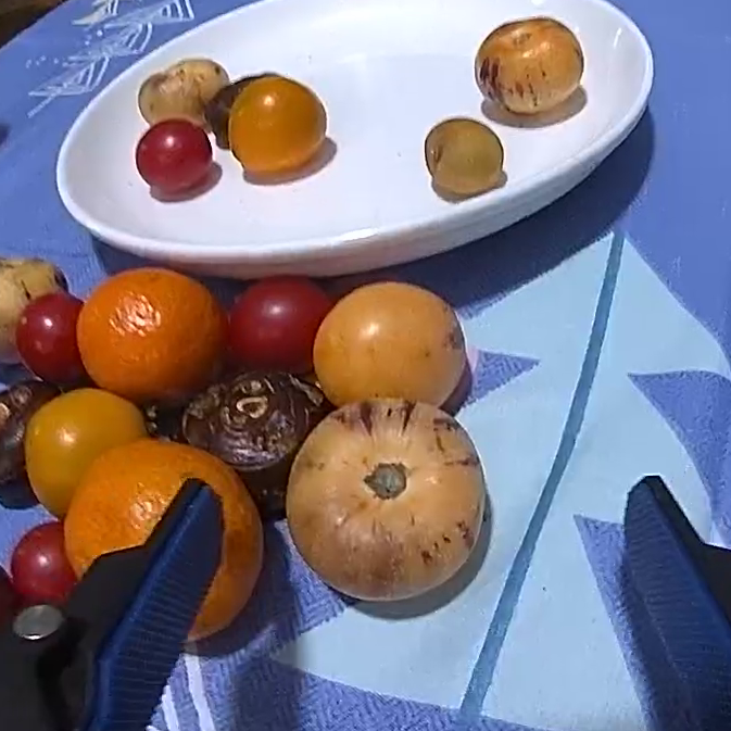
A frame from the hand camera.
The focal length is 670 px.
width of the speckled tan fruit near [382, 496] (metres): 0.04
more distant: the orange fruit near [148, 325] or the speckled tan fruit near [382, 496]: orange fruit
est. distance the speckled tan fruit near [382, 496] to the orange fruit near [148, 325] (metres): 0.08
